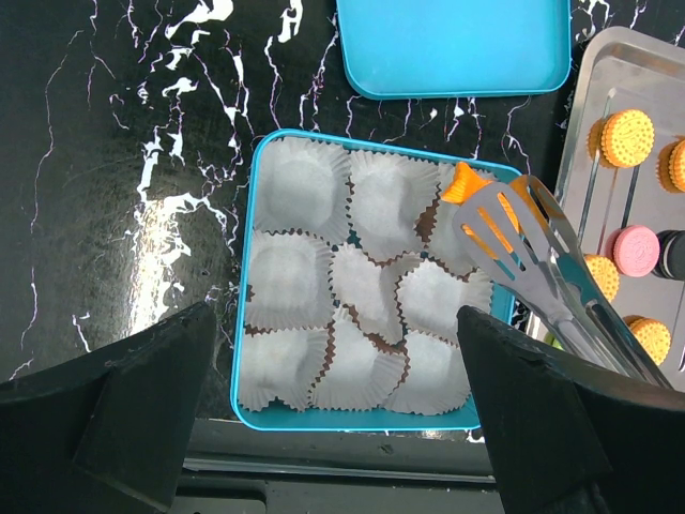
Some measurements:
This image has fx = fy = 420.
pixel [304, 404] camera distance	0.285 metres.
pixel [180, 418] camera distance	0.117 metres.
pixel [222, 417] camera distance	0.309 metres.
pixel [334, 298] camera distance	0.288 metres.
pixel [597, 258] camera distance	0.352 metres.
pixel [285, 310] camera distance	0.281 metres.
